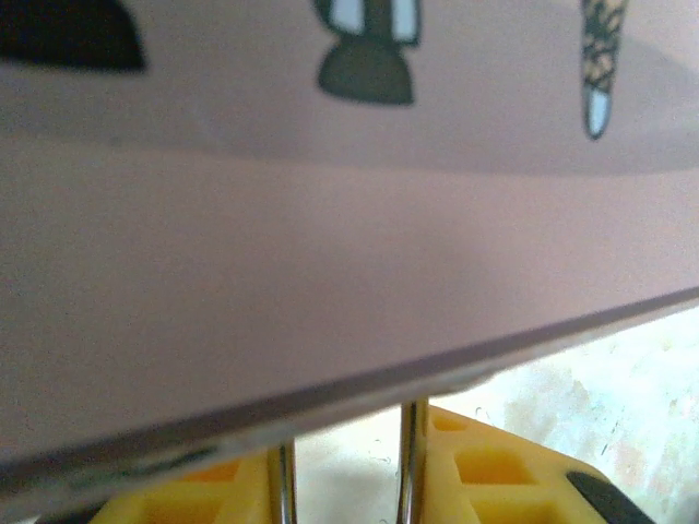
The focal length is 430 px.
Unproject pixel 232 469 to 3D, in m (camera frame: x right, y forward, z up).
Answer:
(-0.017, 0.064, -0.031)

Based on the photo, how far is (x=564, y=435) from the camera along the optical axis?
0.21 m

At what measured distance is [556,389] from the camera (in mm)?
199

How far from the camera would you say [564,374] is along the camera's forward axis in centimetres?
20.0

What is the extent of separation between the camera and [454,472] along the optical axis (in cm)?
6.3

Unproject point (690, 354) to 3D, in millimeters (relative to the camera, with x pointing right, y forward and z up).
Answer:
(231, 281, -59)

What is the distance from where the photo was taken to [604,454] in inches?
9.29

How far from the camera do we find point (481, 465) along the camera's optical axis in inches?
2.57

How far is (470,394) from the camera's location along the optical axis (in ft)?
0.54

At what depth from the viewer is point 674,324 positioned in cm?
26.0

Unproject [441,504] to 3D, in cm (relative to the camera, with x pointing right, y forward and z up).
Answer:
(1.4, 5.8, -3.3)

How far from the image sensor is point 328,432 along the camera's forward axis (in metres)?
0.07

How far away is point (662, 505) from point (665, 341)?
0.422 feet
